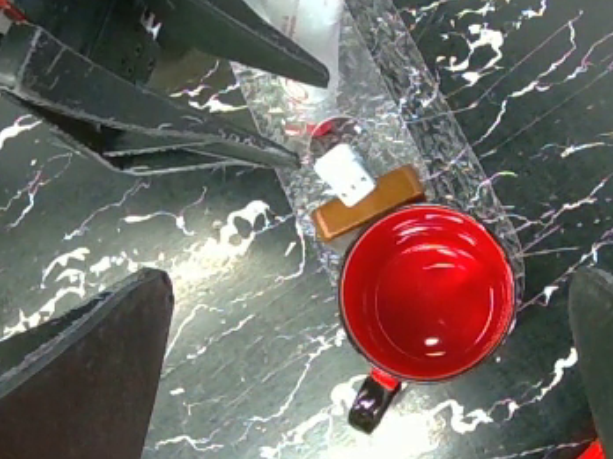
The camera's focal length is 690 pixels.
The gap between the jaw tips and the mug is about 0.231 m.
